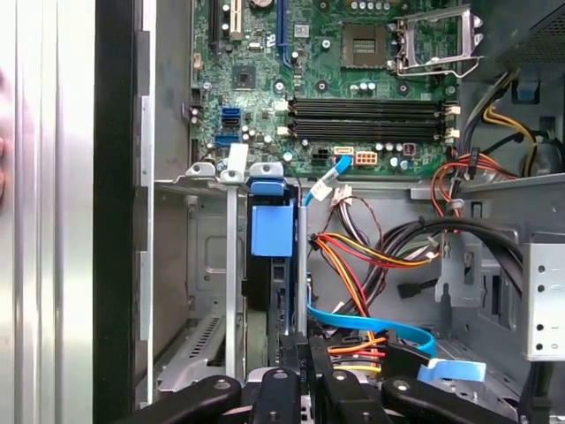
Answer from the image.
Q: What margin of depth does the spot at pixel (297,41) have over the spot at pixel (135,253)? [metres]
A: 0.155 m.
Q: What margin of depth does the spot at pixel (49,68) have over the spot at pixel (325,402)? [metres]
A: 0.245 m.
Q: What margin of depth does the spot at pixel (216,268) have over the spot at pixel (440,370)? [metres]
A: 0.203 m.
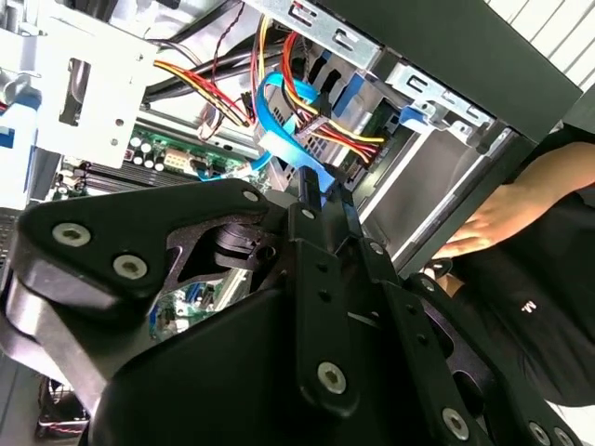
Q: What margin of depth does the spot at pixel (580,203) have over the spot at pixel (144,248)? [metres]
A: 0.559 m.
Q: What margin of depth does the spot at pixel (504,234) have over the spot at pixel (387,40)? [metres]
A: 0.359 m.
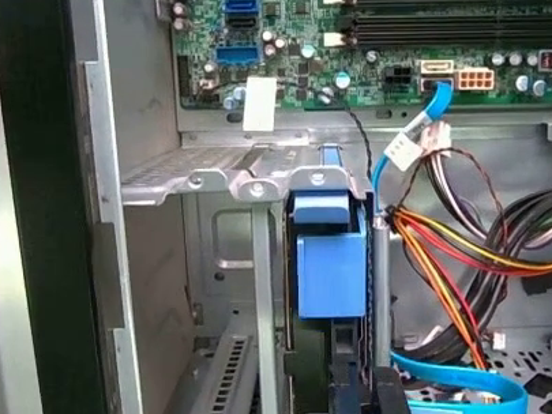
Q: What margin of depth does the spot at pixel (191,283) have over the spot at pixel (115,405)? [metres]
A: 0.170 m.
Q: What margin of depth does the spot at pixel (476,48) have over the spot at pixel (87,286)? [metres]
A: 0.124 m.
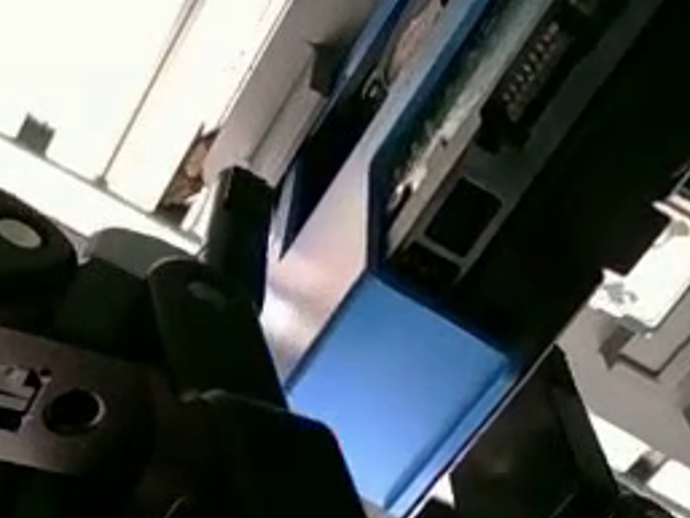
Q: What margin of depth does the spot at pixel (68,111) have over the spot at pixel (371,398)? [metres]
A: 0.150 m.
